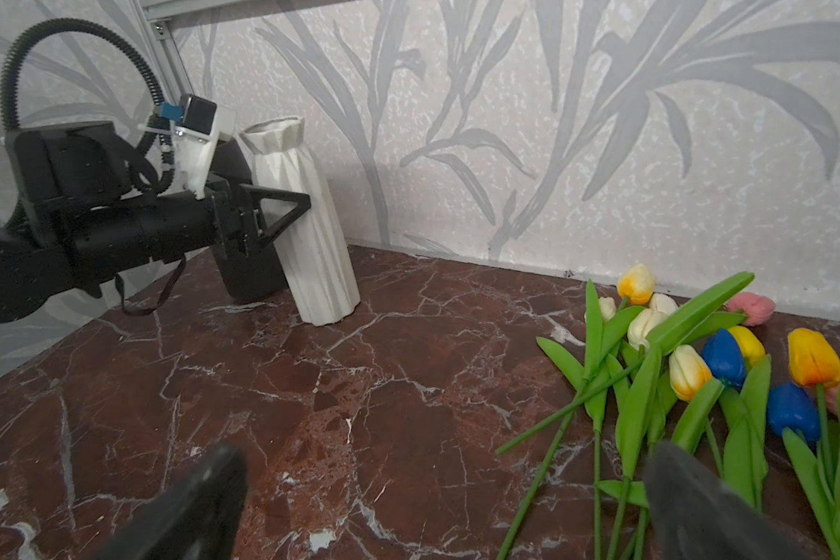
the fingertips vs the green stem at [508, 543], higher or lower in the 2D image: higher
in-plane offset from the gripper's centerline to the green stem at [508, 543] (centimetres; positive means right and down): (5, 24)
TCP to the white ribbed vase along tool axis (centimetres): 38
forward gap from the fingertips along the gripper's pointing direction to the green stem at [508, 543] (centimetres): 11
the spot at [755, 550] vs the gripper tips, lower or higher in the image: lower
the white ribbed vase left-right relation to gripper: left
